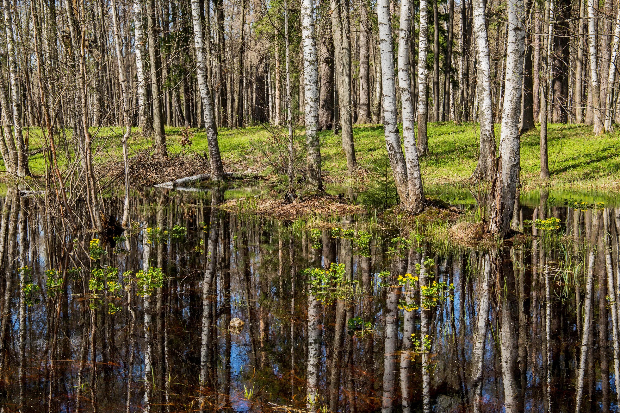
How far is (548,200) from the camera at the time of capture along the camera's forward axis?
12.5 m

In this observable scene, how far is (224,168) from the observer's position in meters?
17.8

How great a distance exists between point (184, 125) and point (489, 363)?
29503mm

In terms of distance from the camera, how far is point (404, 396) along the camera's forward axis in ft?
11.1

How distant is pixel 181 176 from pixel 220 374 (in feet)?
45.2

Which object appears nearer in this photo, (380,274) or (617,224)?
(380,274)

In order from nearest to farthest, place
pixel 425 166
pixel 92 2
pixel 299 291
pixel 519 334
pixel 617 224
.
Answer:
1. pixel 519 334
2. pixel 299 291
3. pixel 92 2
4. pixel 617 224
5. pixel 425 166

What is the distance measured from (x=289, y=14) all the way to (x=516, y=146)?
815cm

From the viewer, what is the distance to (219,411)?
10.6ft

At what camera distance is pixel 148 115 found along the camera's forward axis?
63.4 feet

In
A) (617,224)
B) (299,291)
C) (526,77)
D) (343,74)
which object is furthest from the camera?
(526,77)

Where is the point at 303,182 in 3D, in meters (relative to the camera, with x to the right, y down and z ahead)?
(-0.17, -0.59, 11.87)

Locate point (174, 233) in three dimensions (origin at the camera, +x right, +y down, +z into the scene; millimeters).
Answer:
(-2548, 498, 8930)

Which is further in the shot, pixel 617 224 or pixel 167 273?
pixel 617 224

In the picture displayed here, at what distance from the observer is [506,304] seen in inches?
204

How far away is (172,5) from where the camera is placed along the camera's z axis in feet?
89.2

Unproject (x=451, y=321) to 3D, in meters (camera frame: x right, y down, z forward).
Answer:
(1.41, 1.14, 4.73)

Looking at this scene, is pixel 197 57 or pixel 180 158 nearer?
pixel 197 57

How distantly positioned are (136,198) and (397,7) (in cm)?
1664

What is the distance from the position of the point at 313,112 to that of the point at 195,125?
88.7 feet

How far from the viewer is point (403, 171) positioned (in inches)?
390

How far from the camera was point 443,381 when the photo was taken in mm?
3580

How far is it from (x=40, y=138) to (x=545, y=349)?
7031mm
